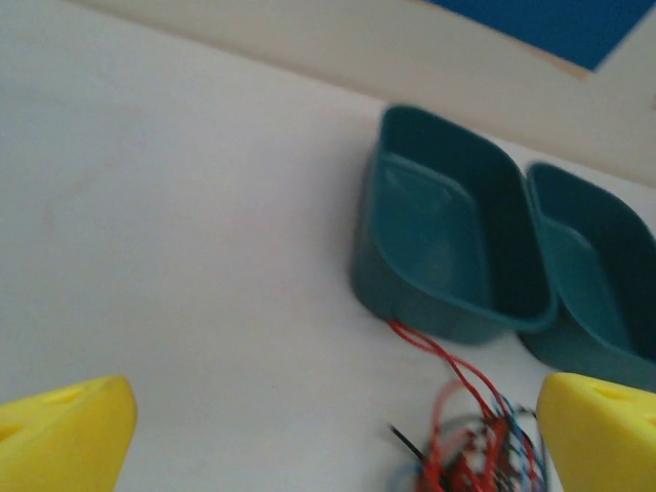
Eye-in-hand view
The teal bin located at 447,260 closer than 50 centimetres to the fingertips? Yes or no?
yes

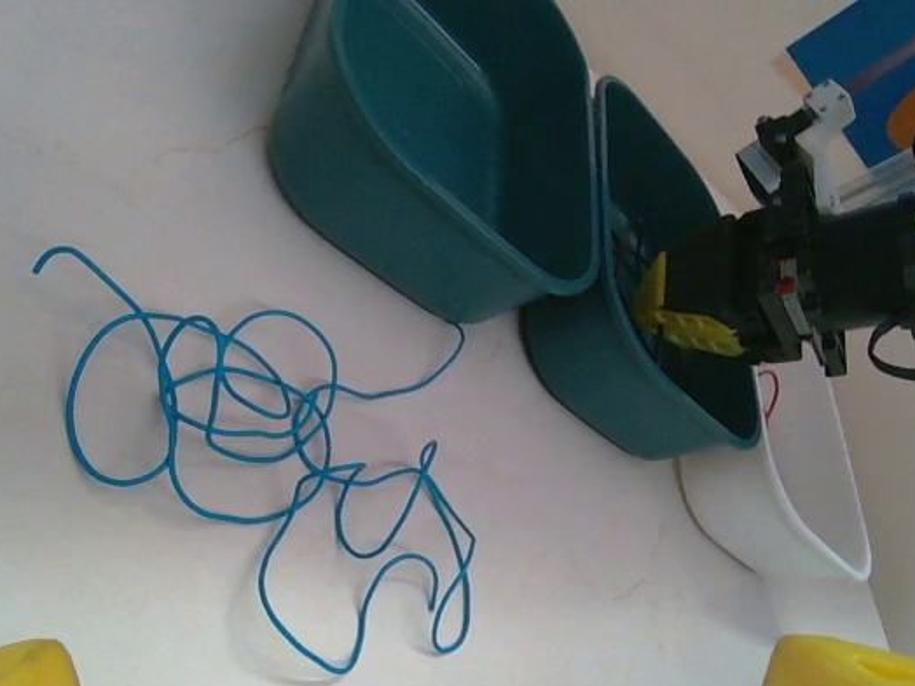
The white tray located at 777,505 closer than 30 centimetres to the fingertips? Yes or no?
no

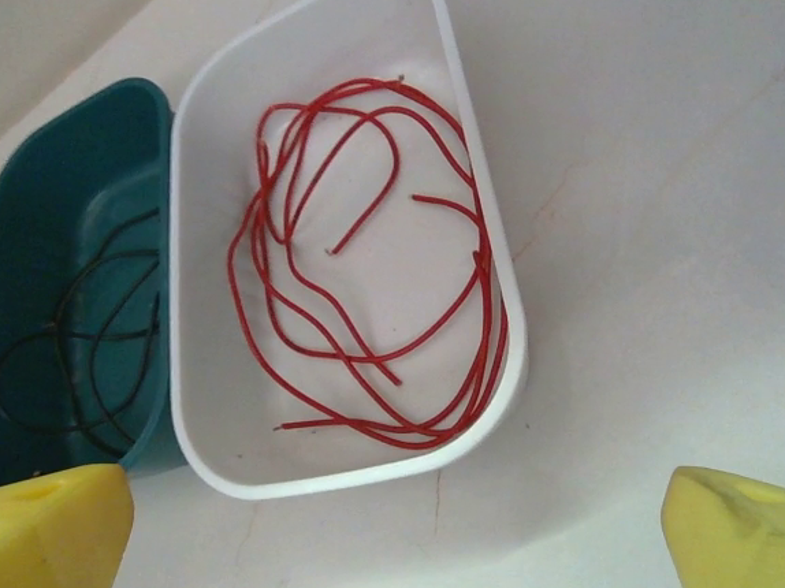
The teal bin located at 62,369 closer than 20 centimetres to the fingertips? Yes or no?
no

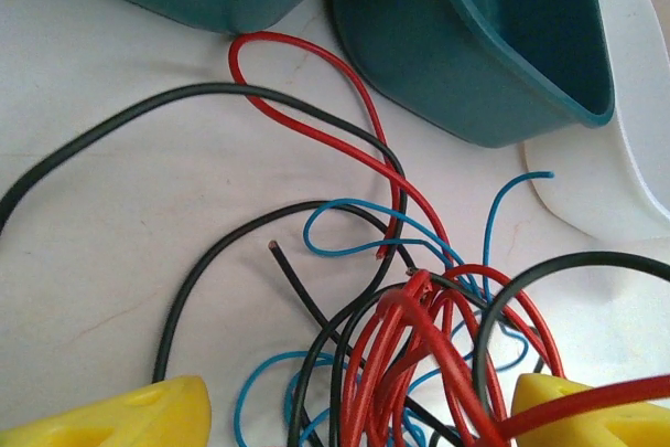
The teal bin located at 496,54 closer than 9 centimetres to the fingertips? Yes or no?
no

